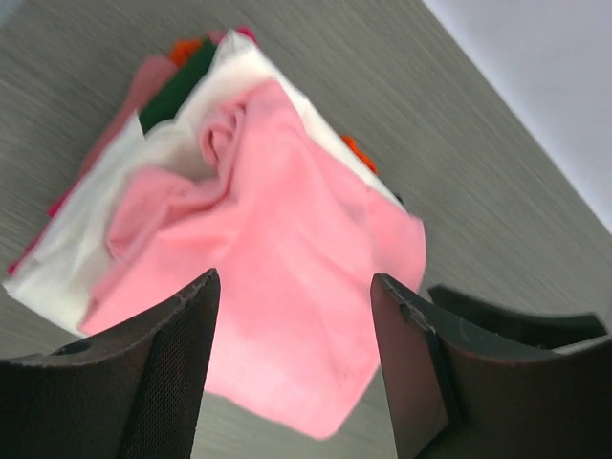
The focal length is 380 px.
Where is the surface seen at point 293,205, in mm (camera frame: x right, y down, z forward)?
(-9, -18, 252)

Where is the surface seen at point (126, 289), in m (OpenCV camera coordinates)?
(-0.091, 0.029, 0.189)

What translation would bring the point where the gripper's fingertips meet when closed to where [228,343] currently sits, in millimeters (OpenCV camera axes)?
(-44, 50, 77)

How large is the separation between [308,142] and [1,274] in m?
0.254

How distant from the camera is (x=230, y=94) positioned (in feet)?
0.817

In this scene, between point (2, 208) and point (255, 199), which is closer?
point (255, 199)

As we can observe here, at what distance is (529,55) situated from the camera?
1.406 ft

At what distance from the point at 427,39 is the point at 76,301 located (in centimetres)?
44.7

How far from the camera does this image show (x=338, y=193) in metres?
0.282

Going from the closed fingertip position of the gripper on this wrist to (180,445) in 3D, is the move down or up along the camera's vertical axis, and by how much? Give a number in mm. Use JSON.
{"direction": "down", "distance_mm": 38}

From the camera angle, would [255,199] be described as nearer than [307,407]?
Yes

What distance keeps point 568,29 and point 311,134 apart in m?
0.313

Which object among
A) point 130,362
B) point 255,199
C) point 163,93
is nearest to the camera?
point 130,362

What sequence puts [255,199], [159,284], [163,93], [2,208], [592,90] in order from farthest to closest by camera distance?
[592,90]
[2,208]
[163,93]
[255,199]
[159,284]

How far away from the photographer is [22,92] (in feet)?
0.920

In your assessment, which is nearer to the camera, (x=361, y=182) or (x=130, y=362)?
(x=130, y=362)

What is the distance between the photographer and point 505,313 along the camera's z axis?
290mm

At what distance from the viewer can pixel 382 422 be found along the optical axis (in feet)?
1.505

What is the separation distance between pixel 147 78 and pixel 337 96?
0.189m

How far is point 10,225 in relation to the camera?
28.4cm

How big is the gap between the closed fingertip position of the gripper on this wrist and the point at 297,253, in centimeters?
11.0

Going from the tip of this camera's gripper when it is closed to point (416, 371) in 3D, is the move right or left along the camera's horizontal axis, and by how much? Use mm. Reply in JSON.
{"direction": "right", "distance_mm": 31}

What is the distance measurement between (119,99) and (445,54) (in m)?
0.371

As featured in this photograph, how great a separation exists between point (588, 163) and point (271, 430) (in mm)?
558

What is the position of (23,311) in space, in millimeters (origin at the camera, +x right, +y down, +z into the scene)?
(-223, 63, 292)

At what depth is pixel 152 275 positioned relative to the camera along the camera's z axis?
196 mm

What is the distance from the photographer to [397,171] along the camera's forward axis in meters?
0.437
